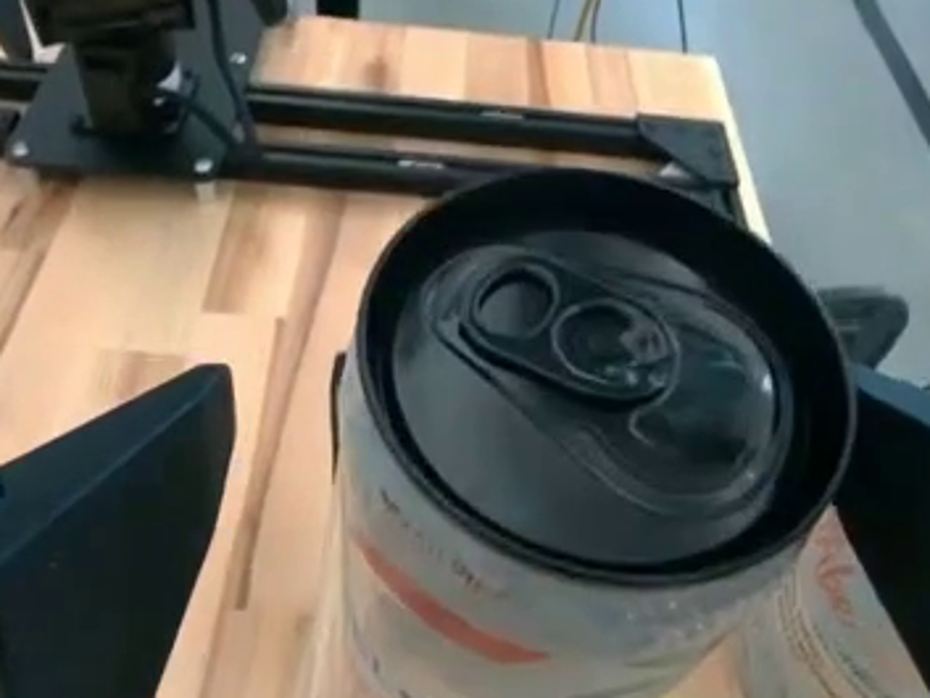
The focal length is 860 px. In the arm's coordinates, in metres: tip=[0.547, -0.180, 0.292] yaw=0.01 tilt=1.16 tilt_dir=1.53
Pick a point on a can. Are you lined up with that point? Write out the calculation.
Can: at (578, 338)
Going straight down, the gripper lands at: (535, 394)
Offset right in the picture ~ 0.002 m
Offset up in the picture ~ -0.003 m
Picture right, in the arm's axes = (cos(yaw), sin(yaw)) = (cos(0.01), sin(0.01)) = (1.000, 0.010)
Picture up, in the arm's axes = (-sin(yaw), cos(yaw)) = (-0.010, 1.000)
Move = offset right * picture right + offset up * picture up = 0.002 * (1.000, 0.010) + (-0.003) * (-0.010, 1.000) = (0.002, -0.003) m
Target = tip + move = (0.547, -0.180) + (0.002, -0.003) = (0.549, -0.183) m
Distance to move = sqrt(0.002**2 + (-0.003)**2) = 0.004 m
Lined up (within 0.02 m)? 0.004 < 0.02, so yes
